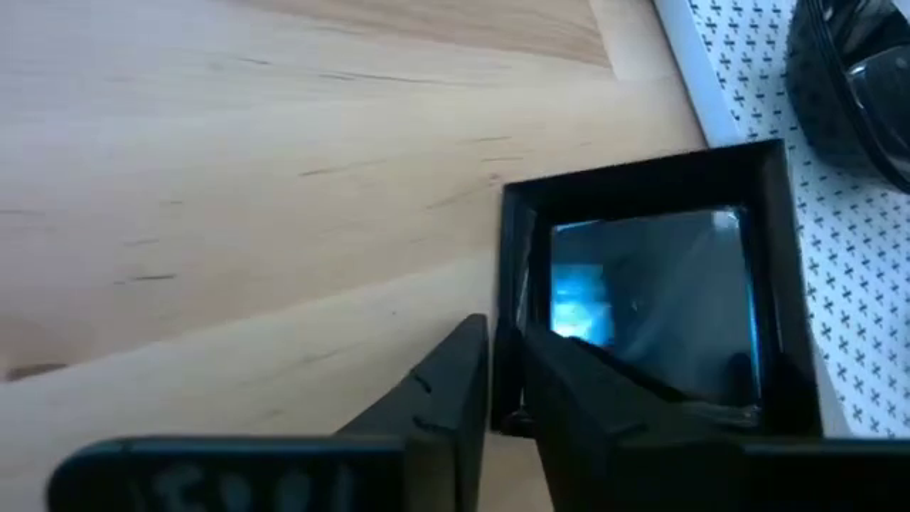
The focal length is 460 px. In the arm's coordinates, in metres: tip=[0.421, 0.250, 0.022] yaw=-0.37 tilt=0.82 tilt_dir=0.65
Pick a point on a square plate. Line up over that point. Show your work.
Square plate: at (657, 305)
Going straight down, the gripper lands at: (501, 340)
Error right in the picture ≈ 0.022 m
Error up in the picture ≈ 0.005 m
Picture right, in the arm's axes = (cos(yaw), sin(yaw)) = (cos(-0.37), sin(-0.37)) = (0.932, -0.362)
Picture up, in the arm's axes = (-sin(yaw), cos(yaw)) = (0.362, 0.932)
Move = error right × picture right + error up × picture up = 0.022 × (0.932, -0.362) + 0.005 × (0.362, 0.932) = (0.022, -0.003) m
New position = tip + move = (0.421, 0.250) + (0.022, -0.003) = (0.443, 0.247) m
Length of the move = √(0.022² + (-0.003)²) = 0.022 m
Lined up before the move (within 0.02 m)? 0.022 ≥ 0.02, so no
